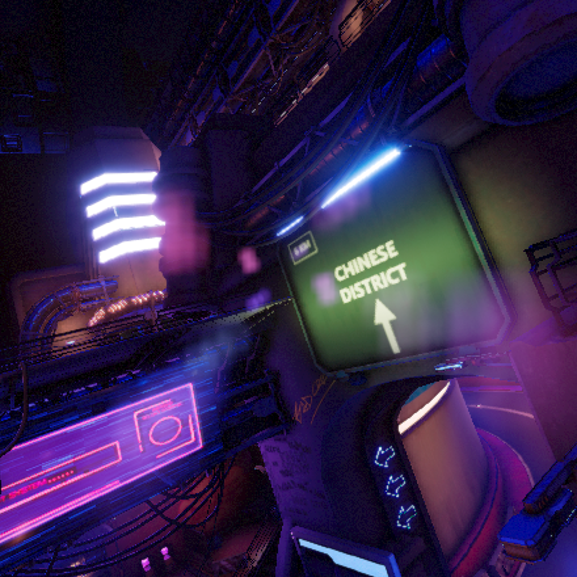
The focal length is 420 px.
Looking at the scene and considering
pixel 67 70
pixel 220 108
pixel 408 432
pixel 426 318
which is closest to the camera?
pixel 426 318

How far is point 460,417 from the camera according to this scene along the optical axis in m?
28.7

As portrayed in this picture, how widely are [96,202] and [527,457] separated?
45.2 metres

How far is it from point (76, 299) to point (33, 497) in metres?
29.3

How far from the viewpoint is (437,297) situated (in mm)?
11610

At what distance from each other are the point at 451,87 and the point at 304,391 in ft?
41.5

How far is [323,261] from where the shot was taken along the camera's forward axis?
14.8 metres

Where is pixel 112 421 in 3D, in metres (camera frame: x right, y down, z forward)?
(-5.93, 4.44, 14.16)

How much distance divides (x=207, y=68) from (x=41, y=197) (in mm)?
38928

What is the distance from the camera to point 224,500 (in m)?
38.8

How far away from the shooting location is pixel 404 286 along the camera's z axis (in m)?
12.4

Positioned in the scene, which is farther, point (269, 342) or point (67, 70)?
point (67, 70)

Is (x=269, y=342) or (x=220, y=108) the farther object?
(x=220, y=108)

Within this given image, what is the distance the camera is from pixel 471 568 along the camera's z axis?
2205 cm

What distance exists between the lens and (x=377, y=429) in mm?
20745

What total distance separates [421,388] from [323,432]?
841cm

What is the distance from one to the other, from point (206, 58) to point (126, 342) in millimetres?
42361

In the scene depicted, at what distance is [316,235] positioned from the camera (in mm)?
14807

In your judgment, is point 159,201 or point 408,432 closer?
point 159,201

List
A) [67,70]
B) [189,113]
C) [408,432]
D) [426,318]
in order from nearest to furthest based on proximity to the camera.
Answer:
[426,318]
[408,432]
[189,113]
[67,70]

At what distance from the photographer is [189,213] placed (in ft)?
65.7

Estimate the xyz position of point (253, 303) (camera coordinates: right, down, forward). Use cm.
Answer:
(-167, 69, 2000)

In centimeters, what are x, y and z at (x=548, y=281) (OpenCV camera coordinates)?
(612, -19, 998)
